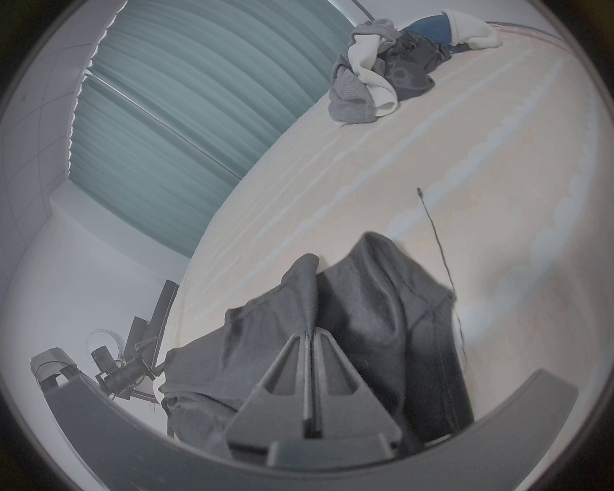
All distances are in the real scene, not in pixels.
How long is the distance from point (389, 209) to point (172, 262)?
2.804 m

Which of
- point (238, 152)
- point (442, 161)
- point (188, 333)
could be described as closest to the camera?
point (442, 161)

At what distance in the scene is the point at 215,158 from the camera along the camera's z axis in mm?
1318

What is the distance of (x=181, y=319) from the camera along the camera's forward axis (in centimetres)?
48.0

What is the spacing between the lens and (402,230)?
4.10 inches

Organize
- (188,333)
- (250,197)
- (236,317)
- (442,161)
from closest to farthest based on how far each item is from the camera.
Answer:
(442,161)
(236,317)
(188,333)
(250,197)

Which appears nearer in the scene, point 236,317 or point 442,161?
point 442,161

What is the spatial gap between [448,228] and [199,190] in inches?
78.54

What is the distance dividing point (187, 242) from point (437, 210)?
262.7cm

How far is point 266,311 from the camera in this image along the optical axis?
6.19 inches

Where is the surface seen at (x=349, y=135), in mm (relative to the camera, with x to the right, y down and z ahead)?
(71, -182, 238)

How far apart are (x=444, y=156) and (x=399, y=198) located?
56mm

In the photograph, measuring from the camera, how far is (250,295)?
0.205 meters

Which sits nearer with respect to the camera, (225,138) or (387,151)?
(387,151)

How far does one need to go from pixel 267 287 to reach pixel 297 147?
0.412m

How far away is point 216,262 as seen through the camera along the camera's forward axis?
429 mm

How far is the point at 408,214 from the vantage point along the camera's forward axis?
4.18 inches

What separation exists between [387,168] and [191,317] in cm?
54.4

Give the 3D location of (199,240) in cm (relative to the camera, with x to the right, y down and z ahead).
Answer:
(-149.0, -6.7, 204.7)

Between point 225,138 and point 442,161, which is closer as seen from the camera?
point 442,161

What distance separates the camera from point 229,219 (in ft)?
2.038

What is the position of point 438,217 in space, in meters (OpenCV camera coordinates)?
(0.085, -0.018, 0.089)

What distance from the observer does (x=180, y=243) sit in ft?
6.649
